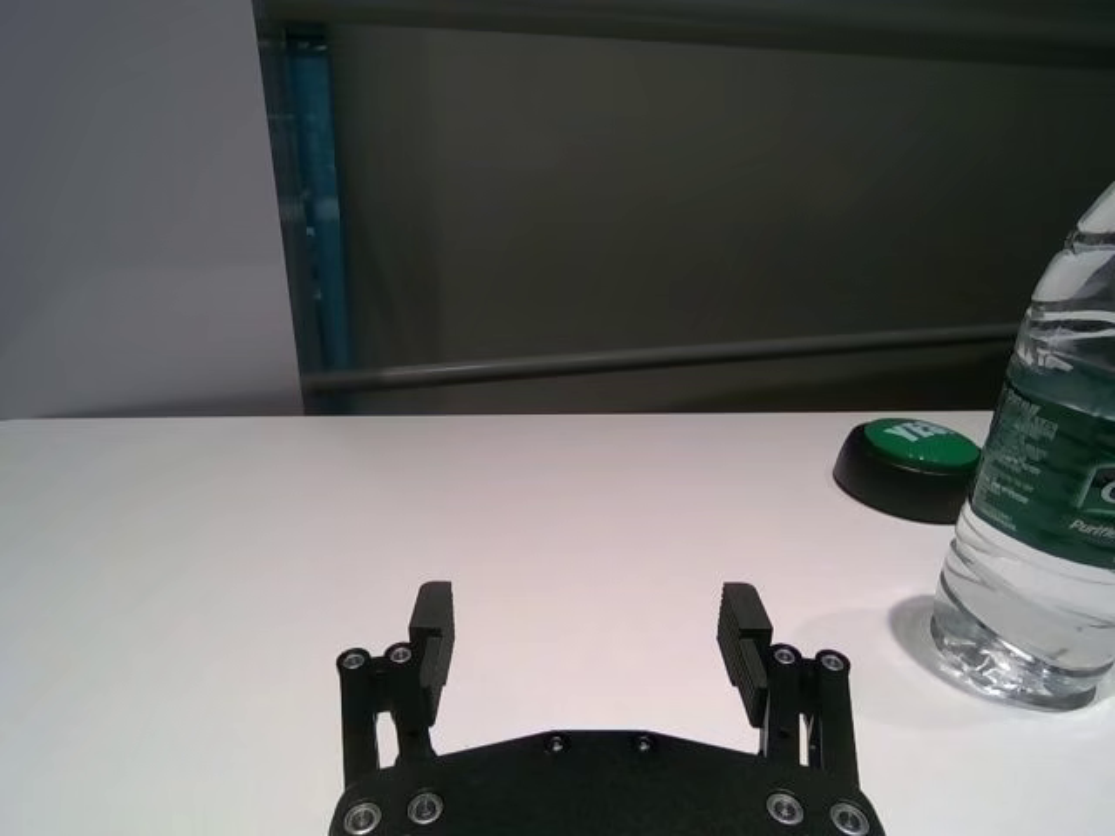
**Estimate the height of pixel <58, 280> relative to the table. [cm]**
Approximately 10.3 centimetres.

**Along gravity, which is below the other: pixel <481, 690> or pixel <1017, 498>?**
Pixel <481, 690>.

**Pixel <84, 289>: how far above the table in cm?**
Approximately 9.6 centimetres.

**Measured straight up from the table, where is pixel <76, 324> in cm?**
Approximately 7.1 centimetres.

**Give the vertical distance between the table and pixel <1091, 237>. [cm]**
Approximately 17.6 centimetres.

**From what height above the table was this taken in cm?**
Approximately 20.2 centimetres.

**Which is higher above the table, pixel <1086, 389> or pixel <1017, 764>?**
Pixel <1086, 389>.

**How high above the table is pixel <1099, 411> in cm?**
Approximately 12.2 centimetres.

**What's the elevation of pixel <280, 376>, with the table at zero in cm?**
Approximately 2.5 centimetres.

